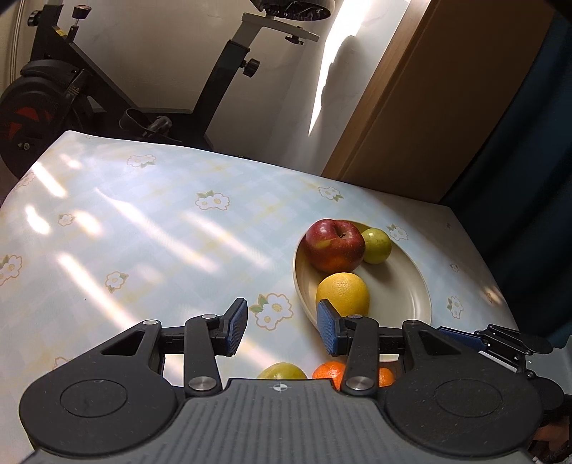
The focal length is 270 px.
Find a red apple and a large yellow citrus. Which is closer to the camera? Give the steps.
Red apple: at (334, 245), depth ≈ 27.9 cm
Large yellow citrus: at (342, 293), depth ≈ 23.3 cm
Compare the depths: 23.3 < 27.9
Closer: large yellow citrus
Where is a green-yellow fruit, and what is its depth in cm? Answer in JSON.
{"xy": [282, 371], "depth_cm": 19.4}
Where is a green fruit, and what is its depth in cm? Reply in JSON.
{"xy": [376, 246], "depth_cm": 33.0}
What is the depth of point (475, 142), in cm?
46.3
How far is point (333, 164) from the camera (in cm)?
53.6
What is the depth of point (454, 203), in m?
0.606
